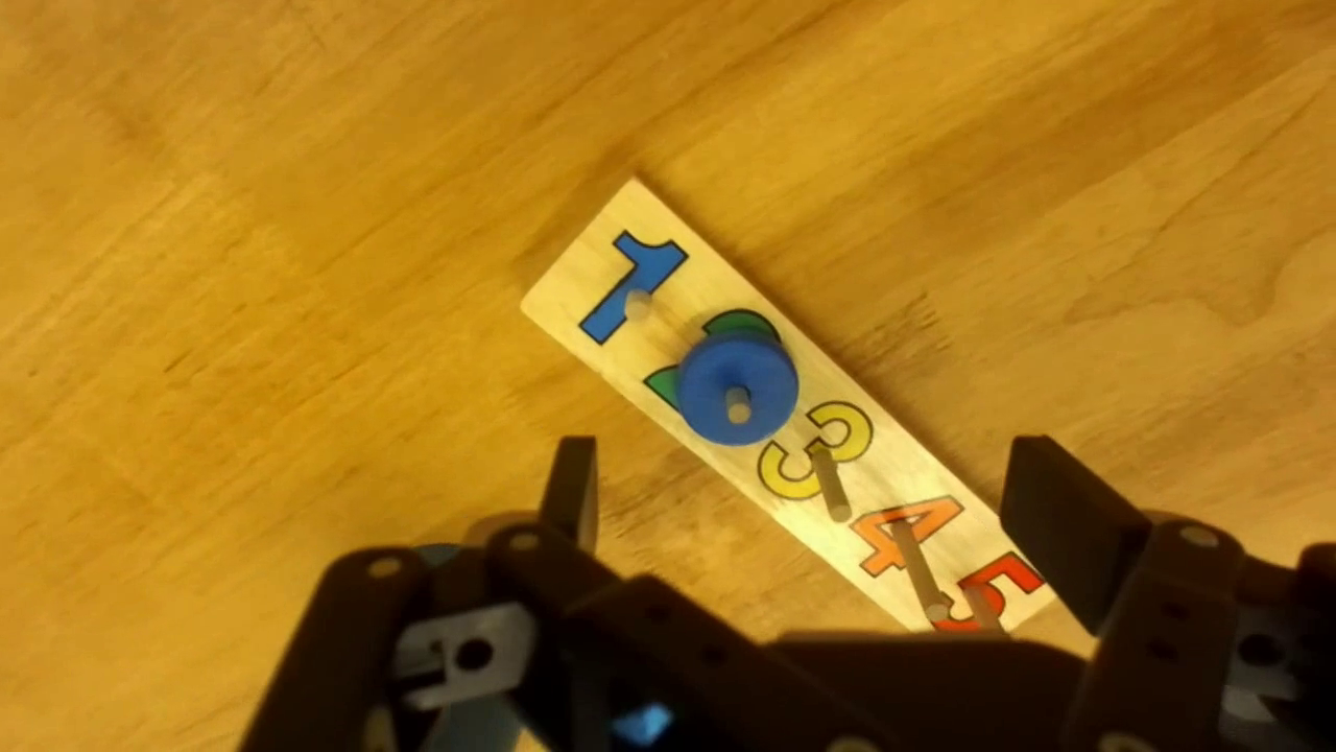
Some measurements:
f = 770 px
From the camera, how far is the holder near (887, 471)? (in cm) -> ~25.9 centimetres
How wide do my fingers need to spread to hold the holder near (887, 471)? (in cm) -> ~5.4 centimetres
